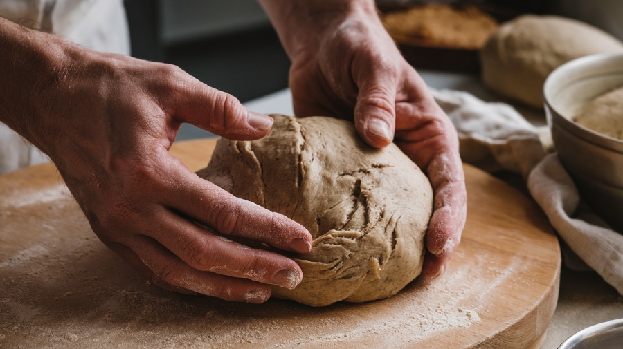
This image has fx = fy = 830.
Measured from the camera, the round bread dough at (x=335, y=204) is 604 mm away.
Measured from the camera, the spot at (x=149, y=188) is 544 mm away.
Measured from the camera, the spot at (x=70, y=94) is 561 mm away.
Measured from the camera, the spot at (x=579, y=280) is 687 mm away.
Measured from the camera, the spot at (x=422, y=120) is 691 mm away.
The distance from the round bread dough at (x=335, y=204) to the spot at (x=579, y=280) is 231 mm.
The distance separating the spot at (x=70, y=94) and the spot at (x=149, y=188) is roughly 87 mm.
